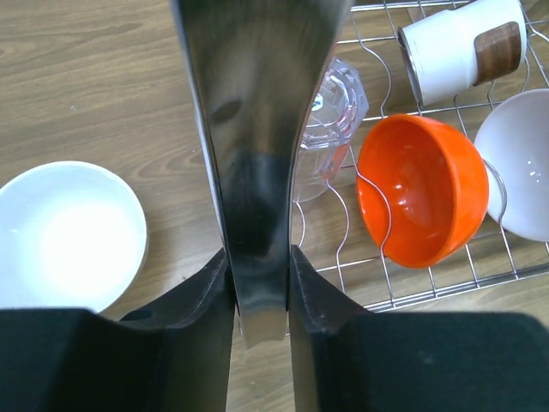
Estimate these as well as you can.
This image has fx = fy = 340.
- Suppose the orange bowl at <427, 169> and a cup placed at the exact middle of the image trade positions. Which way does the cup travel, right or left?
- Right
- If you stood in front of the camera looking at it, would the white bowl at <511, 141> be on your right?
- No
